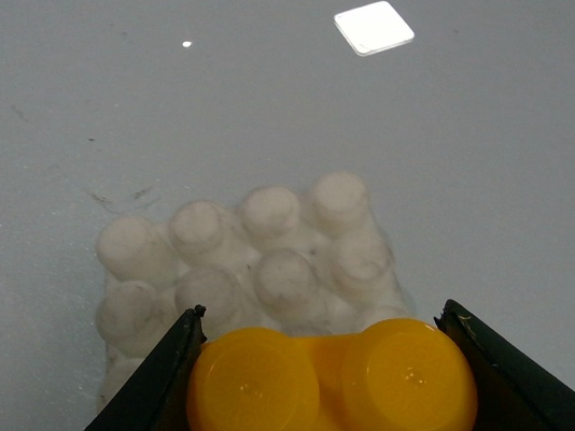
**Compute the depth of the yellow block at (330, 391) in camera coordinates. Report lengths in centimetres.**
8.7 centimeters

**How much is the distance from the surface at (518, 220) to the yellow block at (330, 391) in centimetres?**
16.2 centimeters

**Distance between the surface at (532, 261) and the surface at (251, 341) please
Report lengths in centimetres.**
16.4 centimeters

